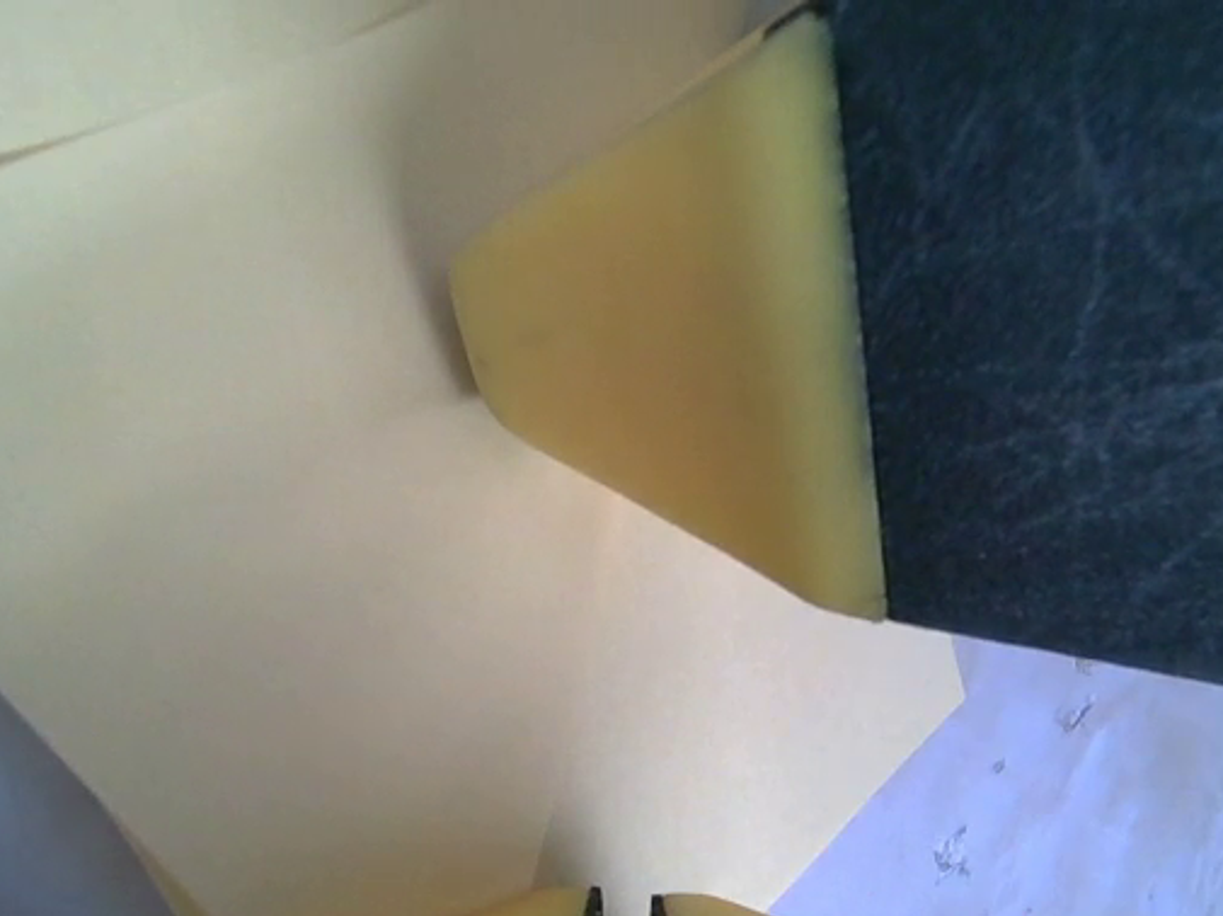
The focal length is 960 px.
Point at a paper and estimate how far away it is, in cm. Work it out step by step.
Pixel: (379, 672)
Edges: (239, 88), (538, 879)
Apparent span = sqrt((538 - 239)**2 + (879 - 88)**2) = 846 px
Actual span ~ 7.2 cm
Depth = focal length * actual span / apparent span = 960 * 7.2 / 846 = 8.2 cm
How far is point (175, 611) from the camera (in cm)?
7.1
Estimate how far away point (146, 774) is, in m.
0.070
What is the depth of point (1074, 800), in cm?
16.0
